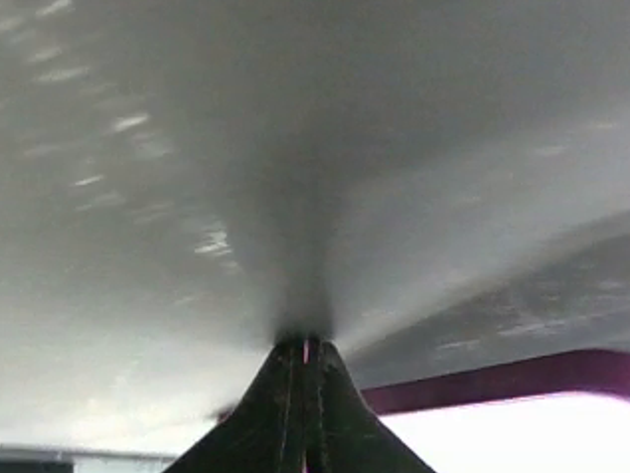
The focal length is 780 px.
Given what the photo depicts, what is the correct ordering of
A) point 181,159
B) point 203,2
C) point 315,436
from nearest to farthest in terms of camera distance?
point 203,2
point 181,159
point 315,436

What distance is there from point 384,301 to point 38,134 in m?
0.076

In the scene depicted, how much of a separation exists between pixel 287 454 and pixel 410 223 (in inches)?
1.26

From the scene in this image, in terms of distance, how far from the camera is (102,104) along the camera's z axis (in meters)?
0.063

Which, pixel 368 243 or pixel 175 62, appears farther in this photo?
pixel 368 243

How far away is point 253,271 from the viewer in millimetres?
107

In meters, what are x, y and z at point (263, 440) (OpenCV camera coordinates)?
(-0.006, 0.025, 0.094)

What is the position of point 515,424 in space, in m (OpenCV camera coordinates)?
(0.053, 0.050, 0.207)

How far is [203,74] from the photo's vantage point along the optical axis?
6.1 cm

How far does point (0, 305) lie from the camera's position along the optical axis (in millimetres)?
106

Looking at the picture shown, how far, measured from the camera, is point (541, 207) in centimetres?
9.9

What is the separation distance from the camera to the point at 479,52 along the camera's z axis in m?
0.063

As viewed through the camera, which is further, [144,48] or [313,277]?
[313,277]

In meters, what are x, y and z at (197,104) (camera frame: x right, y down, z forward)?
(-0.010, -0.011, 0.065)

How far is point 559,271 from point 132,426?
138 mm

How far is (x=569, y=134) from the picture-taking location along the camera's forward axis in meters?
0.080

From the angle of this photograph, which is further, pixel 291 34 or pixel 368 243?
pixel 368 243

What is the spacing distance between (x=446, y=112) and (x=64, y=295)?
61 mm

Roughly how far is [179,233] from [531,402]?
0.132 metres

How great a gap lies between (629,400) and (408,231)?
11.2 cm

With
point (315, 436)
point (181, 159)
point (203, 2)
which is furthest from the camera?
point (315, 436)

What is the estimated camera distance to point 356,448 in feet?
0.302

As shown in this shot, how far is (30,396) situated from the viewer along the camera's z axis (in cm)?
16.6
